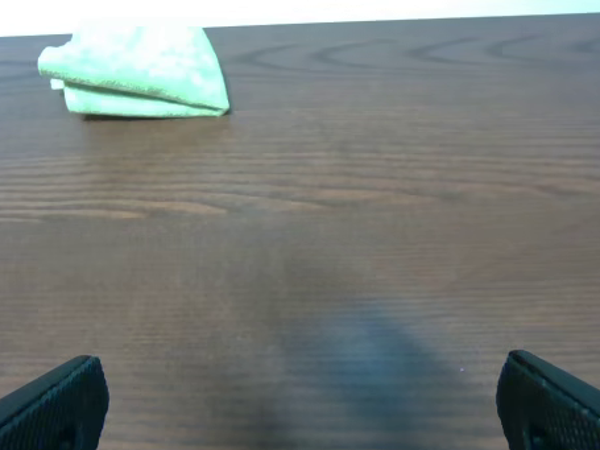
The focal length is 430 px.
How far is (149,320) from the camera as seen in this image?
25.8cm

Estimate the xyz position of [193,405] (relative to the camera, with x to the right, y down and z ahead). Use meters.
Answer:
(-0.056, 0.094, 0.222)

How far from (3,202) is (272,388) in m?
0.264

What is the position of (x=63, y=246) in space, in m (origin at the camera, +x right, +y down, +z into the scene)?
(-0.167, 0.015, 0.299)

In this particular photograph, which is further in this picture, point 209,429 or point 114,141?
point 114,141

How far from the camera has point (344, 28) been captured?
55.5cm

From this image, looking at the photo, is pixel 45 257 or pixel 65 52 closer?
pixel 45 257

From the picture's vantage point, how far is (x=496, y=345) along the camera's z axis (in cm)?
24.4

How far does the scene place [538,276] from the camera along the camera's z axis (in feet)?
0.907

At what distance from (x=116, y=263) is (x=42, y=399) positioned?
8.98 inches

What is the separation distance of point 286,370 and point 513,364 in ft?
0.547

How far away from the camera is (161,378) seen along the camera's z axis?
0.232m

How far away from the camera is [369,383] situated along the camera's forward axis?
22.9 centimetres

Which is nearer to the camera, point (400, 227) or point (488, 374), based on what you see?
point (488, 374)

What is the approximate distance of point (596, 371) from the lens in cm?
23.2

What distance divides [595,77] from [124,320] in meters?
0.515

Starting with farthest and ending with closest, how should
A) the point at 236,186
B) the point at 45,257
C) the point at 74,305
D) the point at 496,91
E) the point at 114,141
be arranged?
the point at 496,91 > the point at 114,141 > the point at 236,186 > the point at 45,257 > the point at 74,305

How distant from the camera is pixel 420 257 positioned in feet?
0.947

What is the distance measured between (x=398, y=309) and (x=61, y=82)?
359mm

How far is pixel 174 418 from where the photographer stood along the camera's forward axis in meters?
0.217

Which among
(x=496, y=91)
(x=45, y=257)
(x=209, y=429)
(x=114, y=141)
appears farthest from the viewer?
(x=496, y=91)

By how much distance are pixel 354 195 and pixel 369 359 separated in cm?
13.4

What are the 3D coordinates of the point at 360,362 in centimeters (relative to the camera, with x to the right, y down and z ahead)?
(3.3, 7.6, 23.7)
